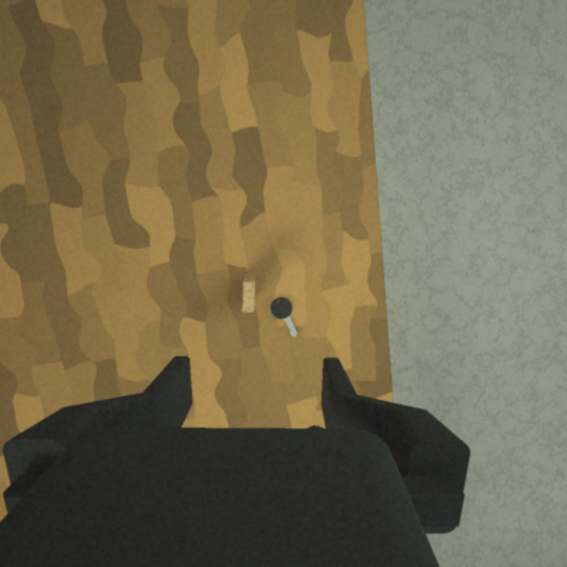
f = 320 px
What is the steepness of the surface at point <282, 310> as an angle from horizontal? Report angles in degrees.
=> 0
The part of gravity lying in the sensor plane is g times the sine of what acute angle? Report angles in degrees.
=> 9
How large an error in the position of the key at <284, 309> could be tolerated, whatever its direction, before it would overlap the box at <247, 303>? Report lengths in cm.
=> 1.9
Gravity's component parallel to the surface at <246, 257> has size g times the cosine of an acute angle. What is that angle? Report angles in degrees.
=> 90
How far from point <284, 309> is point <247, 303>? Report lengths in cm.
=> 7.2
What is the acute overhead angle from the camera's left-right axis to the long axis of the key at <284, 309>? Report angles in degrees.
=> 57
